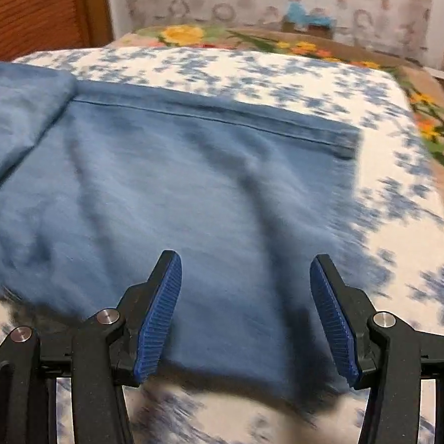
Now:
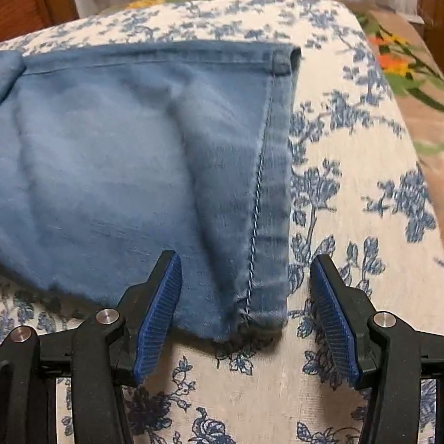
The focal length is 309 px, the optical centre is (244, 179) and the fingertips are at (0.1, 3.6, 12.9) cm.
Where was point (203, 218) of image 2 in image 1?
[287, 301]
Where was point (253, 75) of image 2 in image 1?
[320, 155]
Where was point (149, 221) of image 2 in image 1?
[233, 295]
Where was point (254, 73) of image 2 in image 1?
[320, 153]
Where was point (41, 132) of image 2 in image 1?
[106, 177]
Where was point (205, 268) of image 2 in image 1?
[279, 339]
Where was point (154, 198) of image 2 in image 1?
[236, 272]
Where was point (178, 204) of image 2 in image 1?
[260, 283]
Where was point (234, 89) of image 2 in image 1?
[302, 167]
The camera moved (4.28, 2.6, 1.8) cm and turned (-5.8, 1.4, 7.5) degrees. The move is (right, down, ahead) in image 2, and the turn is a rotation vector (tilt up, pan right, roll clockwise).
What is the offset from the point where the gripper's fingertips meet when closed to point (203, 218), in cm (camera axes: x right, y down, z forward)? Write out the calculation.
In image 1: (287, 301)
Lens distortion: small
Corrected for the turn = (287, 301) rotated by (5.8, -1.4, -7.5) degrees = (291, 260)
Shift in x = 291 - 203 = 88 px
Pixels from centre = 291 - 244 = 47 px
Depth = (focal length * move right - pixels from centre * move ahead) / shift = (309 * 4.28 - 47 * 1.8) / 88 = (1322.52 - 84.6) / 88 = 1237.92 / 88 = 14.1 cm
Right of the camera = (x - centre x) * depth / focal length = (203 - 244) * 14.1 / 309 = -1.9 cm
Down from the camera = (y - centre y) * depth / focal length = (218 - 179) * 14.1 / 309 = 1.8 cm
Offset = (right, down, depth) - fingertips = (-1.9, 1.8, 14.1) - (0.1, 3.6, 12.9) = (-2.0, -1.8, 1.2) cm
Between the fingers? no
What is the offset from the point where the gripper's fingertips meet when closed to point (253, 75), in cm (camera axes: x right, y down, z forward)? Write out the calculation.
In image 1: (320, 155)
Lens distortion: small
Corrected for the turn = (320, 155) rotated by (5.8, -1.4, -7.5) degrees = (307, 114)
Shift in x = 307 - 253 = 54 px
Pixels from centre = 307 - 244 = 63 px
Depth = (focal length * move right - pixels from centre * move ahead) / shift = (309 * 4.28 - 63 * 1.8) / 54 = (1322.52 - 113.4) / 54 = 1209.12 / 54 = 22.4 cm
Right of the camera ~ 0.6 cm
Down from the camera ~ -7.8 cm
Offset = (right, down, depth) - fingertips = (0.6, -7.8, 22.4) - (0.1, 3.6, 12.9) = (0.5, -11.4, 9.5) cm
Between the fingers? no
